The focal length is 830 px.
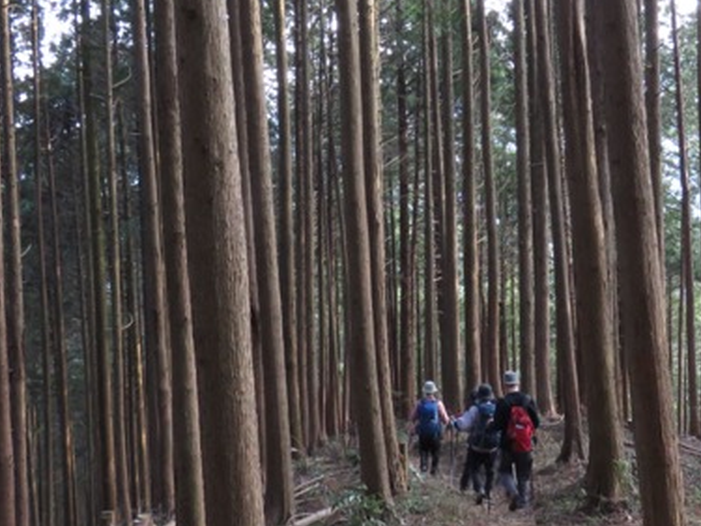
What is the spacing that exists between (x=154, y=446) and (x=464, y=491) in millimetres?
9236

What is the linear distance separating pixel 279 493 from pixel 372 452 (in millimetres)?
1424

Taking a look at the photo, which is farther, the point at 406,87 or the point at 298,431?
the point at 406,87

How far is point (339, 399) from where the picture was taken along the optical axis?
73.2ft

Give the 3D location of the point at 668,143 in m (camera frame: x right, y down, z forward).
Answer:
(9.82, -3.64, 24.22)

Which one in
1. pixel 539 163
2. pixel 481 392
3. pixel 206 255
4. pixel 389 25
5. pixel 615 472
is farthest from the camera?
pixel 389 25

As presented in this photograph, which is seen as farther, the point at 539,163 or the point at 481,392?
the point at 539,163

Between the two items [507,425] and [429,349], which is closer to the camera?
[507,425]

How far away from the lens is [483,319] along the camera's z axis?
55.5 feet

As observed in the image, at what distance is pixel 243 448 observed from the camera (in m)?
4.26

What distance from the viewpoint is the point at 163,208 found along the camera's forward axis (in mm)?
8218

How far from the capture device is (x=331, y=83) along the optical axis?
67.0 ft

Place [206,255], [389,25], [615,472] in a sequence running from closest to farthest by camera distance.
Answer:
[206,255], [615,472], [389,25]

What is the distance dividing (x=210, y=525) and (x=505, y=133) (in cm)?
2090

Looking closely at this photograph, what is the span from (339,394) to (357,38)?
1482 cm

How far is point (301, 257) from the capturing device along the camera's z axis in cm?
1734

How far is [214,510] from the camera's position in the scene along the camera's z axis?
423 centimetres

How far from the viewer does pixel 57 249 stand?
2073 cm

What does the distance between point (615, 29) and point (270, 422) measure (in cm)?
600

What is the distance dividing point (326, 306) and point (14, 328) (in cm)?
813

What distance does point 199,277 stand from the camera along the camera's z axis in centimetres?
419

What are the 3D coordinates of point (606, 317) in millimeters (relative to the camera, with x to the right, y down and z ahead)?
(2433, 522, 7709)

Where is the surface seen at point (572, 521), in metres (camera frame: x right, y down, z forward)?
(2.26, 2.58, 8.49)
